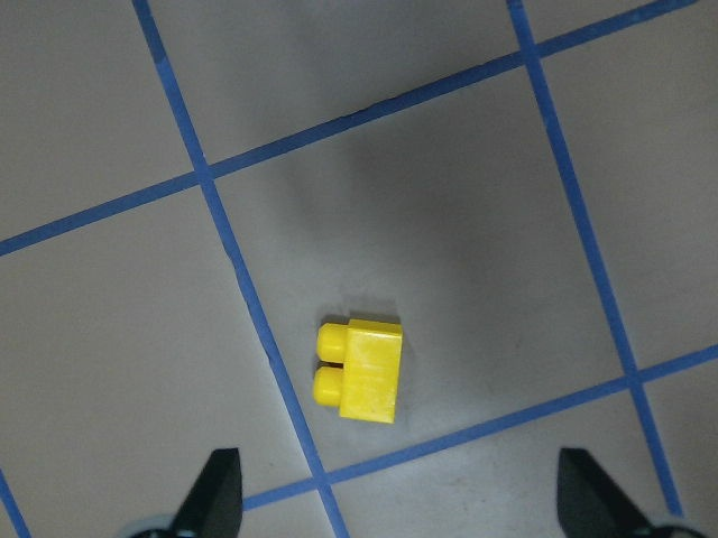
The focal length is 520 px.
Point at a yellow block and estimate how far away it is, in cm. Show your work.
Location: (360, 386)
Edge pixels: (352, 418), (361, 320)
Size in pixels = √((361 - 352)² + (418 - 320)²) = 98 px
Actual size ≈ 6.7 cm
Distance = focal length × actual size / size in pixels = 520 × 6.7 / 98 = 35.6 cm
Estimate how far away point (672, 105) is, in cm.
33.4
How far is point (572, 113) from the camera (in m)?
0.336
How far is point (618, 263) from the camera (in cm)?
34.8
